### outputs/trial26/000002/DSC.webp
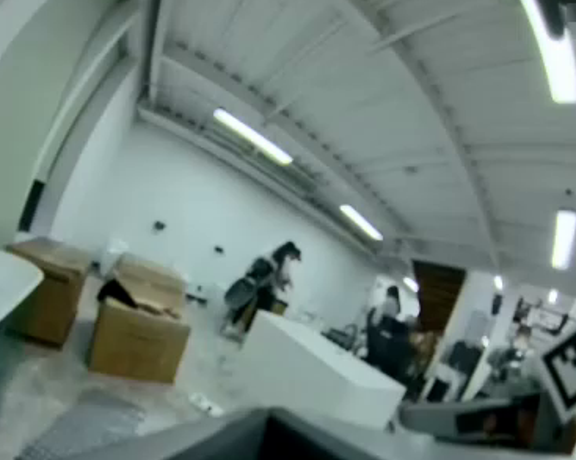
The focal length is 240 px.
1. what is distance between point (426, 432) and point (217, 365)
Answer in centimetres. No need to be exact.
roughly 205 cm
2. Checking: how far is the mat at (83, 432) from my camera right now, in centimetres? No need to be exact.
roughly 52 cm
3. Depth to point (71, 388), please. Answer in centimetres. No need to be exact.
roughly 71 cm
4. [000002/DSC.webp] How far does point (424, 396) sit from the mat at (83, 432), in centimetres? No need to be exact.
roughly 427 cm
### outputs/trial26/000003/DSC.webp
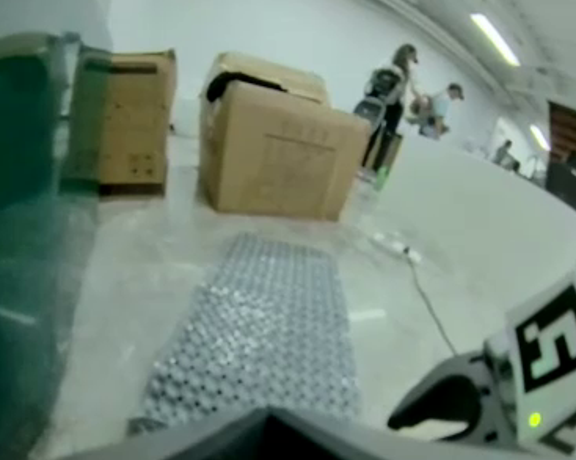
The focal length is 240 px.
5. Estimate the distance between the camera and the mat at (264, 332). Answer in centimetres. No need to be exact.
roughly 42 cm
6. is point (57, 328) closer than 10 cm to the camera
no
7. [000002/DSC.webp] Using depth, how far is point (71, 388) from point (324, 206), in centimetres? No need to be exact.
roughly 468 cm
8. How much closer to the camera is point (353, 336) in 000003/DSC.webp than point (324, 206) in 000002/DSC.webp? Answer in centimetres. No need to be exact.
438 cm
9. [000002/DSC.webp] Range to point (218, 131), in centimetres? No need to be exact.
roughly 366 cm
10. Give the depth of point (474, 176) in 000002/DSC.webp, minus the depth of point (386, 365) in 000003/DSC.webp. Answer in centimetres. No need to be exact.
182 cm
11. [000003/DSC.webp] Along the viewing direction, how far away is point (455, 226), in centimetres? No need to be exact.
roughly 126 cm
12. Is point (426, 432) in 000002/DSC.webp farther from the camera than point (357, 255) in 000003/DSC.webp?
no
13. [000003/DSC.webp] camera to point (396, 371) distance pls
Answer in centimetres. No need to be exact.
roughly 42 cm
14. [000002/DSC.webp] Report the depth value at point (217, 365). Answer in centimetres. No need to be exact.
roughly 177 cm
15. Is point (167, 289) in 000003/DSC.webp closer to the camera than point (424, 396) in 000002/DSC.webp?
yes
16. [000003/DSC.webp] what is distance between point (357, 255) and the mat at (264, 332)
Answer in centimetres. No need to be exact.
roughly 53 cm
